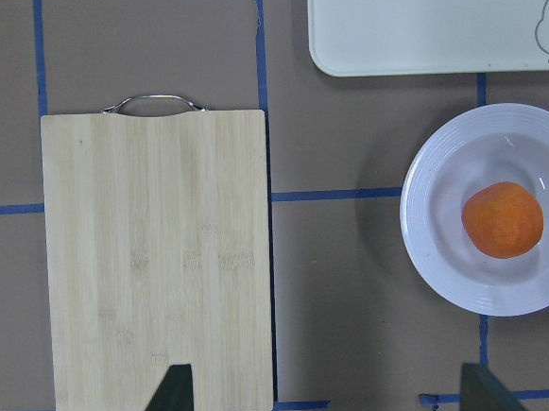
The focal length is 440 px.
[request] remaining TCP advance to the orange? No need to be exact. Tell me briefly.
[reply] It's 265mm.
[request] my fingertips and the white round plate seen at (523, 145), less than 800mm apart? Write 1 for yes and 0 for no.
[reply] 1
[request] In this wrist-cam shot, should you move up or down to point straight at the orange? Tell me briefly.
[reply] Up, toward the orange.
[request] I'm aiming for the orange: left or right from here? Tell me briefly.
[reply] Easy: right.
